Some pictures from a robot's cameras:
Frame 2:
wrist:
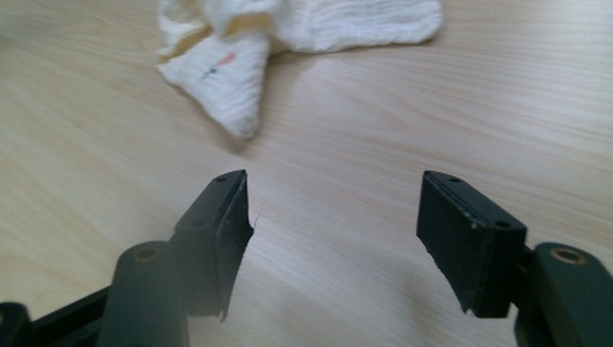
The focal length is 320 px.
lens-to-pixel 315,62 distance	0.225 m
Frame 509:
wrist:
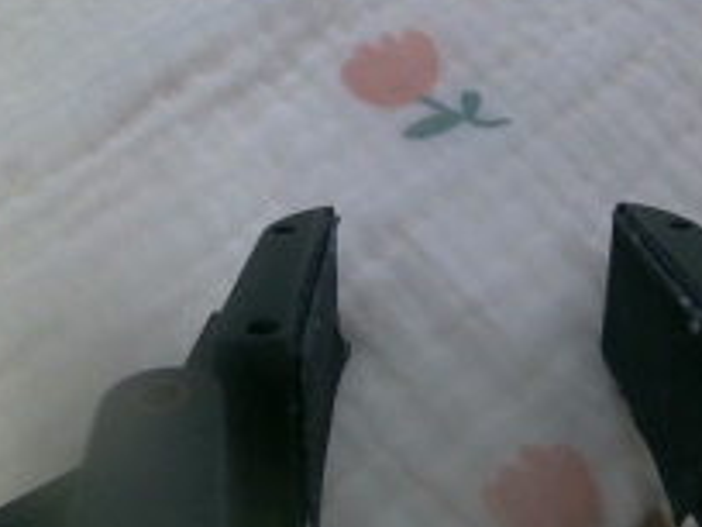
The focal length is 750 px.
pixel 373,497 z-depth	0.103 m
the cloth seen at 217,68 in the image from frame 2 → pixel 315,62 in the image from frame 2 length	0.070 m
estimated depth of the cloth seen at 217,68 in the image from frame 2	0.222 m
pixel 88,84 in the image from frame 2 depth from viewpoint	0.260 m
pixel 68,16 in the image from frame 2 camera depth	0.368 m
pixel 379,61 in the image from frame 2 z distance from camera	0.213 m
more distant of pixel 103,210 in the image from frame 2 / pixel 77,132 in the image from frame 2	pixel 77,132 in the image from frame 2
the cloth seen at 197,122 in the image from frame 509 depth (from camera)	0.129 m
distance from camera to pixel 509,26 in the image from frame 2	0.215 m
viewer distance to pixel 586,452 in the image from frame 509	0.102 m
